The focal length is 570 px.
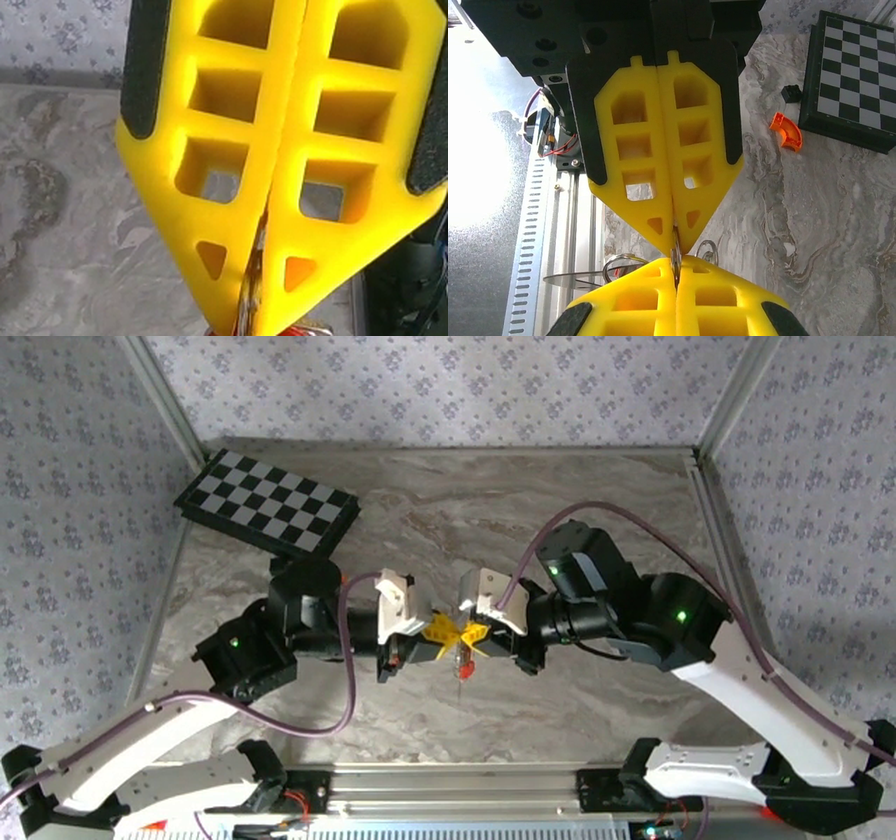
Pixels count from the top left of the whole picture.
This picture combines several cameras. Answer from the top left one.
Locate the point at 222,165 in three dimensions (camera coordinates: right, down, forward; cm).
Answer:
(0.0, 0.0, 9.9)

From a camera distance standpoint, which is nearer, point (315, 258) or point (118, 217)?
point (315, 258)

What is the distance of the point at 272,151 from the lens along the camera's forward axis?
86 mm

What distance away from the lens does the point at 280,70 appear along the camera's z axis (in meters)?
0.084

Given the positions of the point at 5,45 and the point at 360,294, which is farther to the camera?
the point at 5,45

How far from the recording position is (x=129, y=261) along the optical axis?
0.525 meters

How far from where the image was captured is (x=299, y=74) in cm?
8.4

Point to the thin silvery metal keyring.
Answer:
(246, 297)

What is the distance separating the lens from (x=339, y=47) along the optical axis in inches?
3.69

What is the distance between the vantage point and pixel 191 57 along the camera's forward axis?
8.6cm

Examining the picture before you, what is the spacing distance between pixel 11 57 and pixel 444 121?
812 millimetres

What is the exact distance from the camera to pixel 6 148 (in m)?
0.647

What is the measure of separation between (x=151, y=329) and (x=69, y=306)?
76 mm

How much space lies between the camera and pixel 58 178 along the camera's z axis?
609 millimetres

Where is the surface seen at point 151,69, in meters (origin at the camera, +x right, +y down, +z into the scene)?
(-0.011, -0.015, 0.086)

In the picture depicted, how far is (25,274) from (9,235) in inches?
2.13

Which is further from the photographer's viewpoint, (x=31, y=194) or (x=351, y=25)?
(x=31, y=194)
